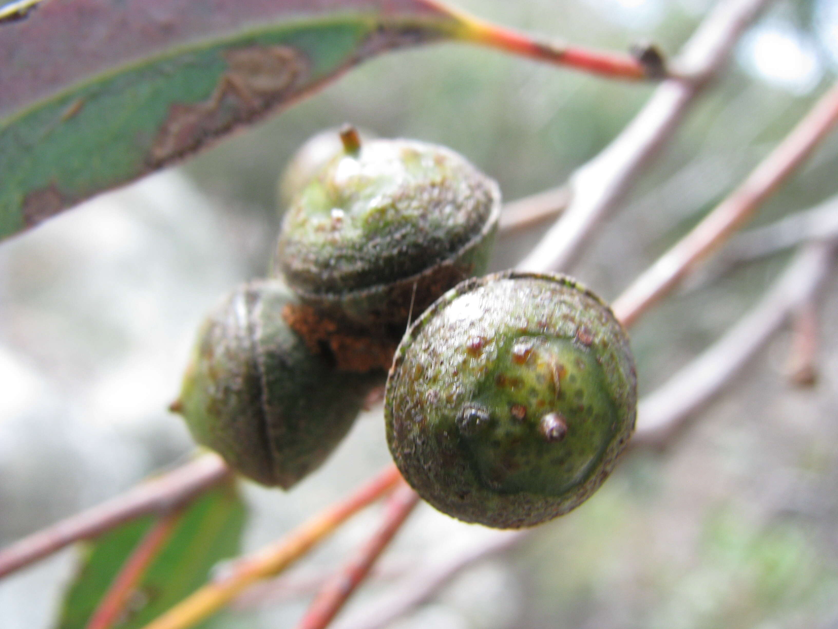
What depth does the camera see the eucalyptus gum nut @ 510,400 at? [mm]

The depth is 46 mm.

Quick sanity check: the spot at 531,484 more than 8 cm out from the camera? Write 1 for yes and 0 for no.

0

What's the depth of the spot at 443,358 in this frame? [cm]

Roughly 4.7 cm from the viewpoint.

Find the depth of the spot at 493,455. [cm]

The spot at 493,455 sits about 4.6 cm away.

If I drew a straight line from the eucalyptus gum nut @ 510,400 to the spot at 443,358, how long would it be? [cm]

0.4 cm

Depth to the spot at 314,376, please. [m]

The spot at 314,376 sits about 0.057 m away.

